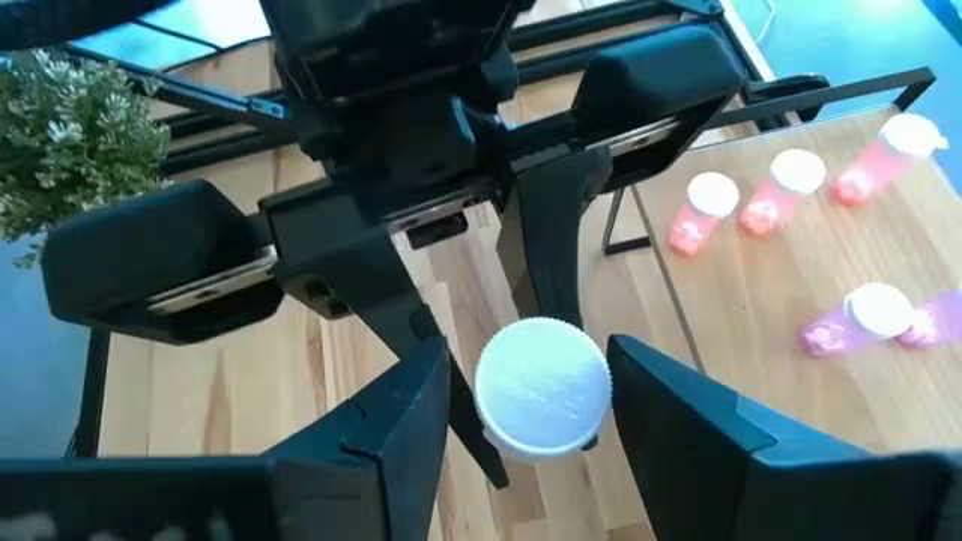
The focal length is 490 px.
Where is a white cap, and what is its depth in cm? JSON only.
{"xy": [544, 382], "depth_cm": 9.4}
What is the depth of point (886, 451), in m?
0.264
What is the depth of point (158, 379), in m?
0.482
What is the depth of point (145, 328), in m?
0.118
